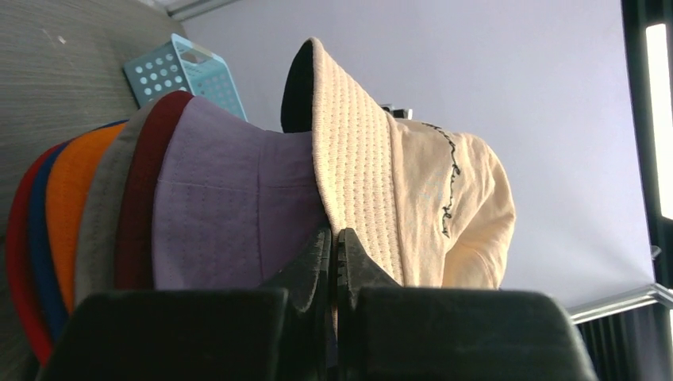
Q: I want the depth gap: how far behind point (29,54) is point (580,264) (centimeters)? Round it. Number only.
A: 56
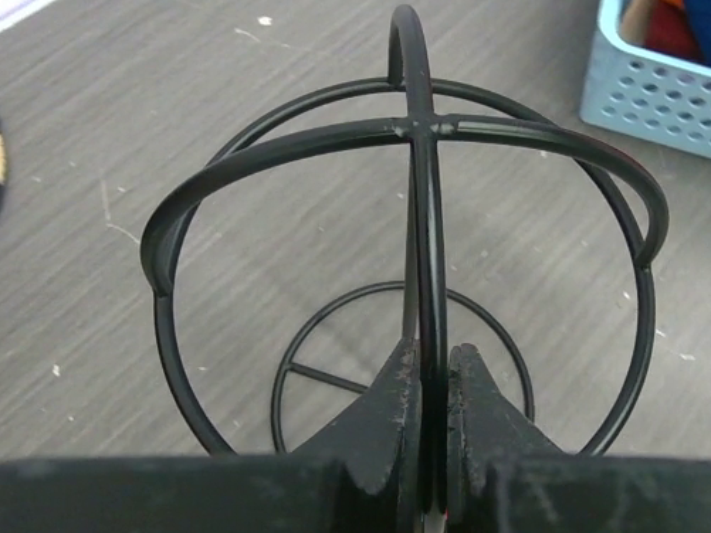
Q: I want the depth gap: how far behind point (667,95) is point (378,67) (centimeters)? Round it. Number only.
A: 7
